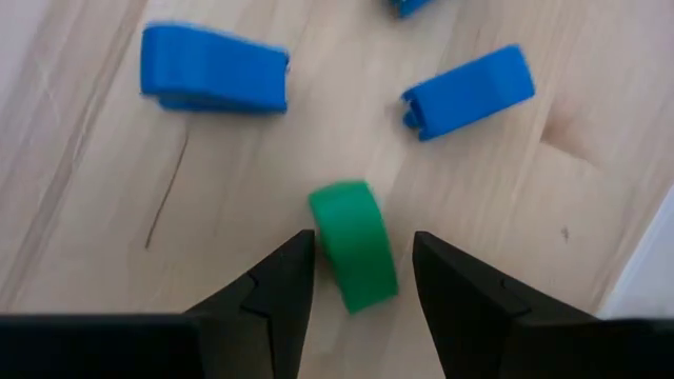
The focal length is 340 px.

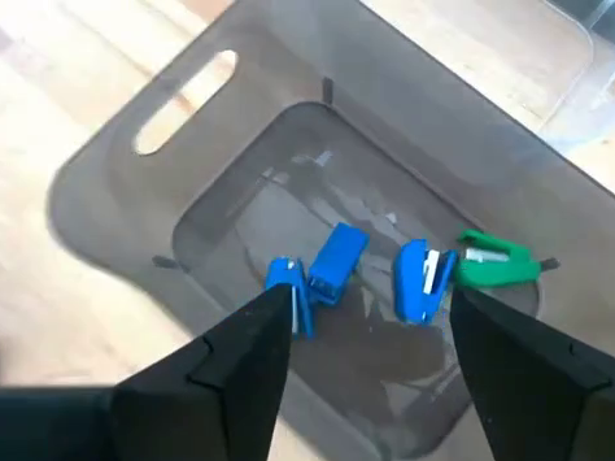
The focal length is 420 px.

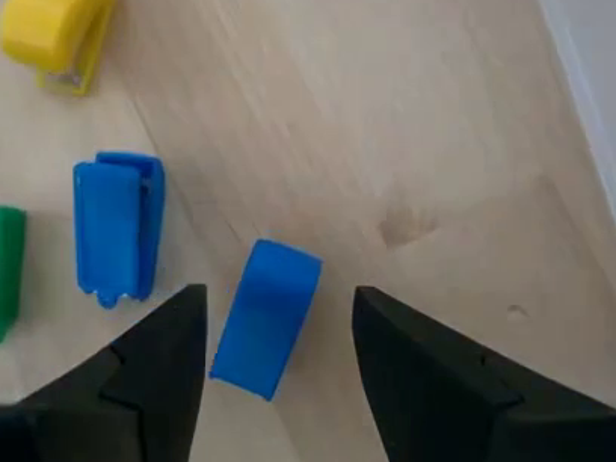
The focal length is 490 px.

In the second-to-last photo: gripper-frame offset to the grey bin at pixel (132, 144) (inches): left 4, up 1, forward 3
